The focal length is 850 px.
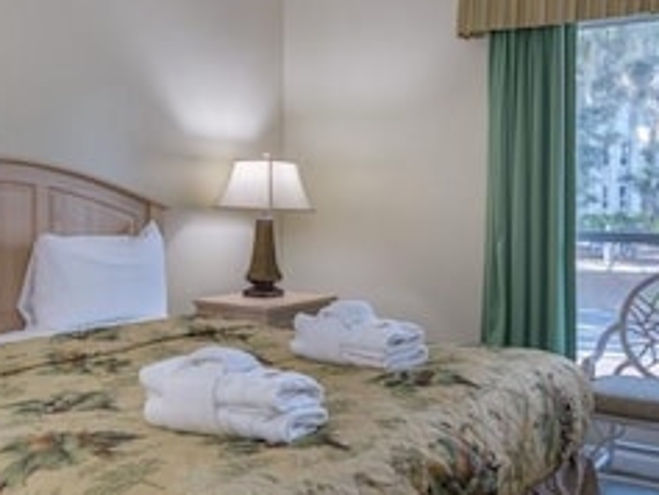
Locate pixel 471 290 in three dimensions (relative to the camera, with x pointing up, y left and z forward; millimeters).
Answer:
(-217, -703, 4624)

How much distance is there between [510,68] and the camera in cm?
439

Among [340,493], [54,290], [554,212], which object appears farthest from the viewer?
[554,212]

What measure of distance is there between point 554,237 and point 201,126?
1865 millimetres

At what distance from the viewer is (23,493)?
5.43 feet

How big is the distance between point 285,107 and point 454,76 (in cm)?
109

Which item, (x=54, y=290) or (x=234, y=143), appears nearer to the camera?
(x=54, y=290)

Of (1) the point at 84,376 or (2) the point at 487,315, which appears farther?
(2) the point at 487,315

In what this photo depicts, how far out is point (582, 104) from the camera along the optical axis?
444 cm

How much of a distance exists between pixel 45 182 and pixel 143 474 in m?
2.27

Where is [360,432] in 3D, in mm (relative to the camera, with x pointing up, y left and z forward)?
(-433, -60, 2071)

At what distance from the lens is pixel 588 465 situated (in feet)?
10.2

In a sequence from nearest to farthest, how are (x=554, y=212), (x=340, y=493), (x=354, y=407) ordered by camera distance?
(x=340, y=493), (x=354, y=407), (x=554, y=212)

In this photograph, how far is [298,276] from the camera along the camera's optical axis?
5.23 meters

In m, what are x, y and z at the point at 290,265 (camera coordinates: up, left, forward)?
(-0.11, 0.26, 5.26)

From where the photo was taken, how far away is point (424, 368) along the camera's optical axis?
2.81 meters

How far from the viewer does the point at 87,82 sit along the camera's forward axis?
388 centimetres

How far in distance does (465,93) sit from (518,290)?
1054 mm

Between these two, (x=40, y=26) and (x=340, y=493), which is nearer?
(x=340, y=493)

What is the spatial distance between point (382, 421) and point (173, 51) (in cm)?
279

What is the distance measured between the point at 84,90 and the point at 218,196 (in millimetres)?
1111

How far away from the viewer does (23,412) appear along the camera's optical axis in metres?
2.07

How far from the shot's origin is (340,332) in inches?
112
